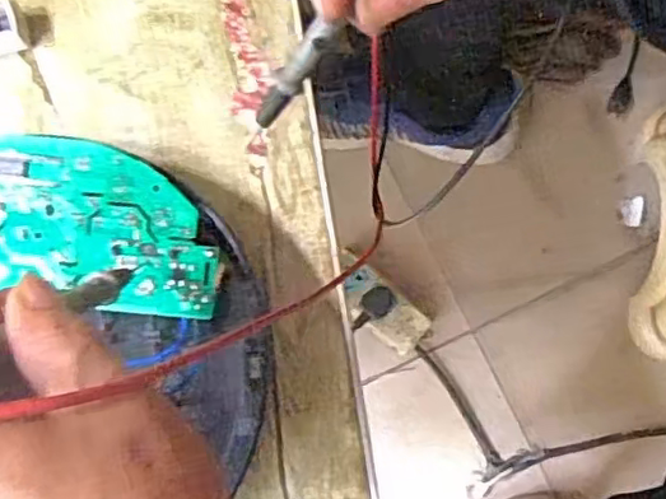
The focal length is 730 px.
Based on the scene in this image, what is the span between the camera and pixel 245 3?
39.0 centimetres

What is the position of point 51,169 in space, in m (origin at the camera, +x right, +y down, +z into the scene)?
(-0.123, -0.035, 0.339)

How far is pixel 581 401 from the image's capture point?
78.3 cm

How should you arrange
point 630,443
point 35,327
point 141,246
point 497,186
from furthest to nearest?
1. point 497,186
2. point 630,443
3. point 141,246
4. point 35,327

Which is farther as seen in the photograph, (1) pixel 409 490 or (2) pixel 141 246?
(1) pixel 409 490

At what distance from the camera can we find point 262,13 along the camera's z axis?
1.271 feet

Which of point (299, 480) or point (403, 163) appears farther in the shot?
point (403, 163)

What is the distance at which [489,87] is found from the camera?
75.0 centimetres

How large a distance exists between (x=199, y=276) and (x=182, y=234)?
20mm

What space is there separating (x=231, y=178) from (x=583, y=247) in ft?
1.882

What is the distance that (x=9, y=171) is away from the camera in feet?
1.115

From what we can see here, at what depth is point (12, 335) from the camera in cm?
22.1

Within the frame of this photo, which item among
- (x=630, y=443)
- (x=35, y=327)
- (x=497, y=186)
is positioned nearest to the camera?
(x=35, y=327)

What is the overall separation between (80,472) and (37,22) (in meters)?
0.298

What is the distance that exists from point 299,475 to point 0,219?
0.584ft

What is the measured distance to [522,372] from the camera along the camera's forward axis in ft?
2.626

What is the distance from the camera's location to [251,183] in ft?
1.221

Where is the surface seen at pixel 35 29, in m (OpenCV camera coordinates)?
(-0.153, -0.113, 0.399)

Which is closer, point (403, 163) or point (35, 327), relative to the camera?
point (35, 327)

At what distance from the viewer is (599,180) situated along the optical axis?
84.7cm

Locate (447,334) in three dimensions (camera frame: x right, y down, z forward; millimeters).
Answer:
(132, 97, 811)

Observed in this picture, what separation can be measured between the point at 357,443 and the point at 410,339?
44.9 centimetres

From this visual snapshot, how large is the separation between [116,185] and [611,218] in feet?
2.151
